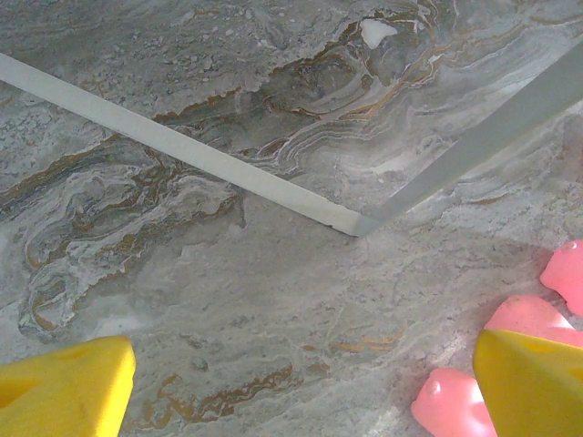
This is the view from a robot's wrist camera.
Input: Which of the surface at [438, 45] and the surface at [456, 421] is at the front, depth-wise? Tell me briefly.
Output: The surface at [456, 421], by the look of it.
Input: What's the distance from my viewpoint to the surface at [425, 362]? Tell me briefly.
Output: It's 0.165 meters away.
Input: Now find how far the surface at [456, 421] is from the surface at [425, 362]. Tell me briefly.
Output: Somewhere around 0.031 meters.
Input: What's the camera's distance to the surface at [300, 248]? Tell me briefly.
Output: I'd estimate 0.169 meters.
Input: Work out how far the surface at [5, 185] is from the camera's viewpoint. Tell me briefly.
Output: Its depth is about 0.156 meters.
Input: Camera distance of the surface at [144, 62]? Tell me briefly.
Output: Roughly 0.178 meters from the viewpoint.
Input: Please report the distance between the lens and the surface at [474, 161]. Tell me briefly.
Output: Approximately 0.083 meters.
